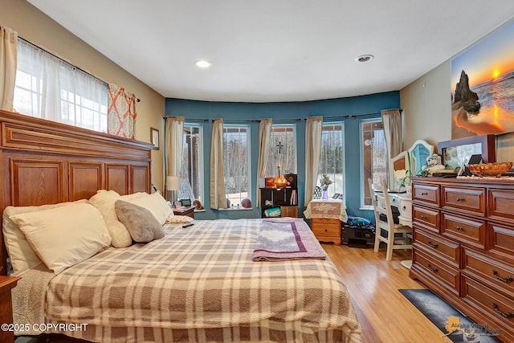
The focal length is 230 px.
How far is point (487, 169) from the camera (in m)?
1.795
